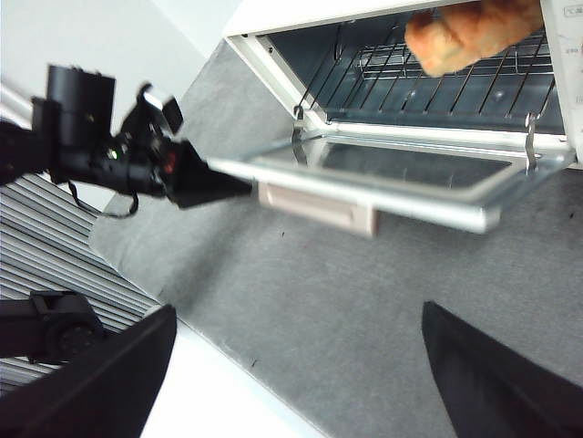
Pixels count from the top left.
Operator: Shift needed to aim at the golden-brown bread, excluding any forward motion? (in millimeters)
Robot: right: 122 millimeters / up: 89 millimeters
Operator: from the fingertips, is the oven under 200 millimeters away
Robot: no
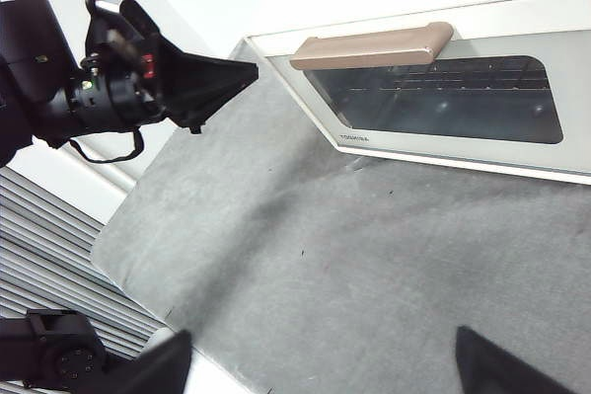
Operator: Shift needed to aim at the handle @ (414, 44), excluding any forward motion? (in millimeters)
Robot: right: 57 millimeters / up: 82 millimeters
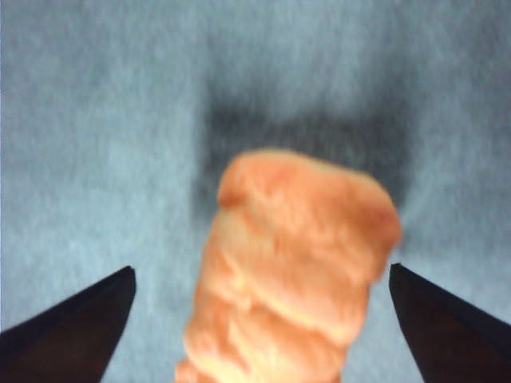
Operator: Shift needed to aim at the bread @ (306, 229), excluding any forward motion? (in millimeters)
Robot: right: 12 millimeters / up: 25 millimeters
